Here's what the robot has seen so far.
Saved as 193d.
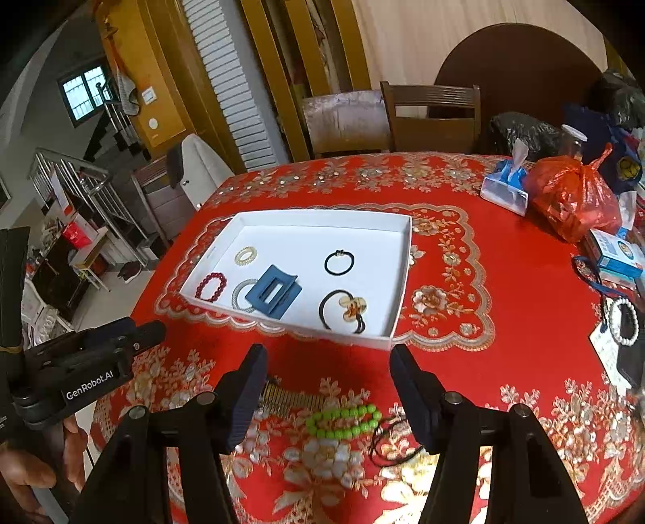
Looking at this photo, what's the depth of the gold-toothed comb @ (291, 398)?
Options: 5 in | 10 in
10 in

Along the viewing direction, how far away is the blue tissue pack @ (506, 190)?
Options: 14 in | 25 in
14 in

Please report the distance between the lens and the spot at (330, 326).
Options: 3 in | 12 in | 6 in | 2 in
12 in

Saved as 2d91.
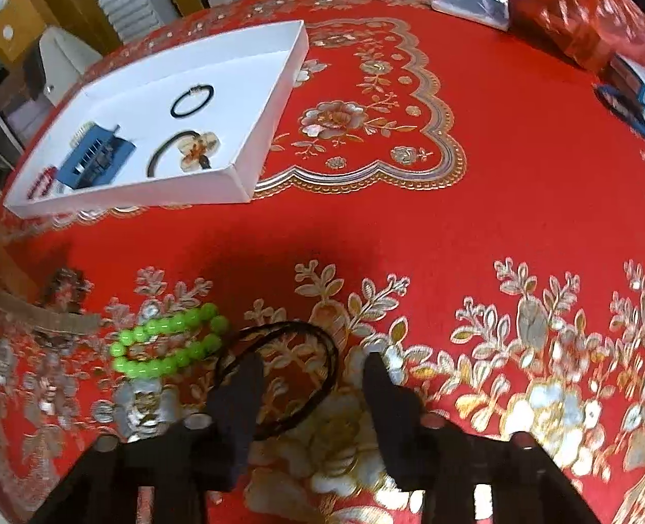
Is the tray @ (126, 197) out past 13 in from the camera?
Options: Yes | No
No

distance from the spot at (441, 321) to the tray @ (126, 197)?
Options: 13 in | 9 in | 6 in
9 in

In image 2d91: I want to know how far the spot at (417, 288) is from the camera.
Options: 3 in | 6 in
6 in

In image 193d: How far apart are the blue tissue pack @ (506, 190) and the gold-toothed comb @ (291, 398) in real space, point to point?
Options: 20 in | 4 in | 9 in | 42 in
20 in

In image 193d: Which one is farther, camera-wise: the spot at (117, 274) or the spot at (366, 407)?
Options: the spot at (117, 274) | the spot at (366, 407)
the spot at (117, 274)

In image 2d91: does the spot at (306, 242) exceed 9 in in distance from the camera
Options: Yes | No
No

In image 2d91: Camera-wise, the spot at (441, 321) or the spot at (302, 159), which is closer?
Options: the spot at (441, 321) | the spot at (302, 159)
the spot at (441, 321)

